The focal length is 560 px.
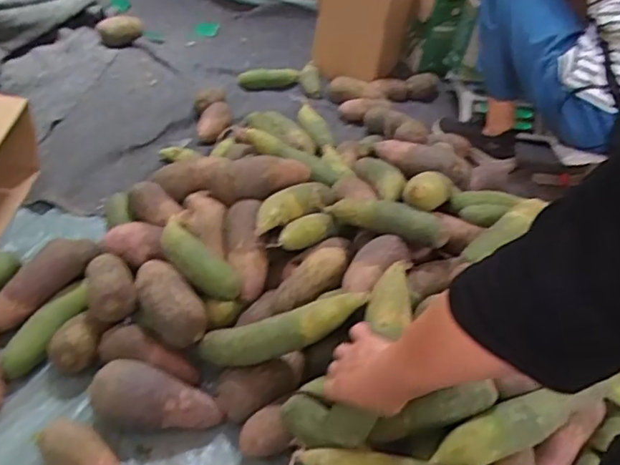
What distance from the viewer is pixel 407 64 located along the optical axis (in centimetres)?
200.8

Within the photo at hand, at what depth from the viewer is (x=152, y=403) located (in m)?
0.685

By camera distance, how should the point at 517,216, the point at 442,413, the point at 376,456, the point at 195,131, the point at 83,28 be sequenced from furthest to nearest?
the point at 83,28
the point at 195,131
the point at 517,216
the point at 442,413
the point at 376,456

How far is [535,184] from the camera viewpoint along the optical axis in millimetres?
1408

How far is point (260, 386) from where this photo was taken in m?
0.753

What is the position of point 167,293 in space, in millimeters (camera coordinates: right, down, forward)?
(-194, 83, 747)

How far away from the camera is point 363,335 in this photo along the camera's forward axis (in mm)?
650

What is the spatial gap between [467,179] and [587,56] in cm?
31.5

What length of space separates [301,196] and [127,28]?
122.3 centimetres

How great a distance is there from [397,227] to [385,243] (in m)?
0.041

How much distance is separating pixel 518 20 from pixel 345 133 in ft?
1.715

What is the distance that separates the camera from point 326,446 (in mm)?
657

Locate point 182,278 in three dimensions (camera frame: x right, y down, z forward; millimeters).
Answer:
(-185, 67, 801)

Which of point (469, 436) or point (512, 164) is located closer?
point (469, 436)

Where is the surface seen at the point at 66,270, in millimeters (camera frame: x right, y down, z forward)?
(-381, 59, 847)

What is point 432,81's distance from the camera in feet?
5.848

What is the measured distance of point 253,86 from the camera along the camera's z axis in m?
1.649

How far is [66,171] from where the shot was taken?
134.5 cm

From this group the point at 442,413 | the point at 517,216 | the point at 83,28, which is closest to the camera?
the point at 442,413

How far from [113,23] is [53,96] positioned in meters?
0.490

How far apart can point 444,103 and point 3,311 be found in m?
1.427

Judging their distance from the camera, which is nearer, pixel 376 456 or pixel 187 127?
pixel 376 456

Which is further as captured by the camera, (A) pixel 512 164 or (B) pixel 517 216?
(A) pixel 512 164
